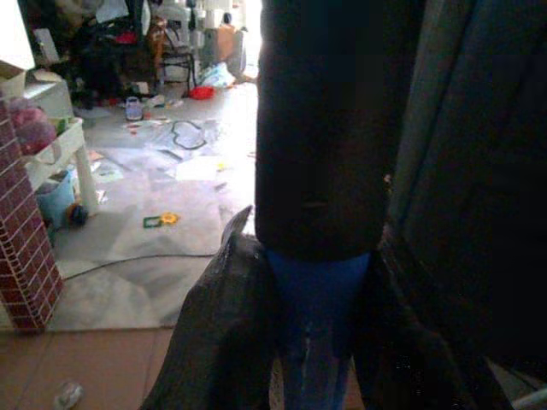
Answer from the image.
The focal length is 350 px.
Query: What's the distance to the point at (349, 284) from the camera position (cm)? Digits only.
Result: 6.7
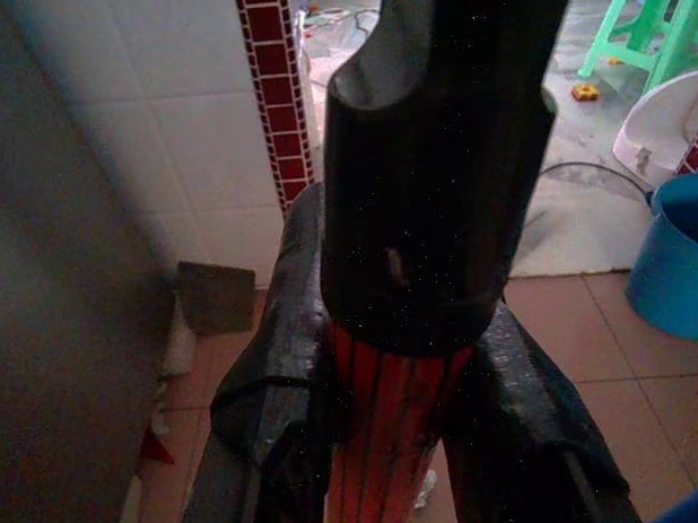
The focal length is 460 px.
Query: What's the distance to the point at (183, 277) from the camera position (cm)? Digits only.
Result: 98.5
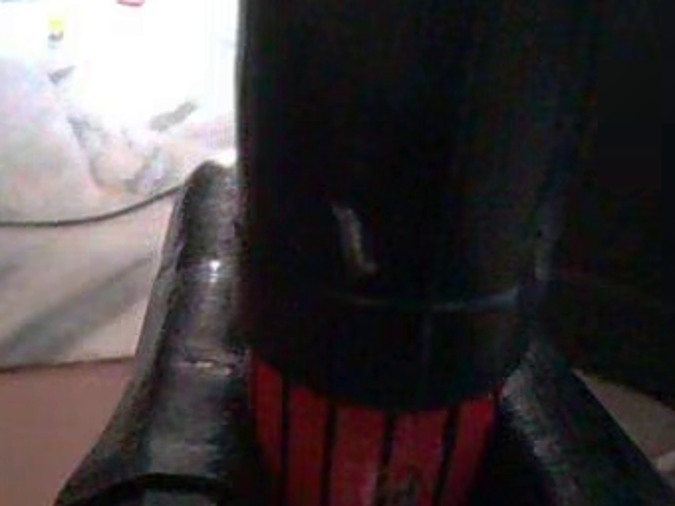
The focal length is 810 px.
Query: What's the distance to the point at (550, 407) from the camera position (cm)? Digits only.
Result: 6.9
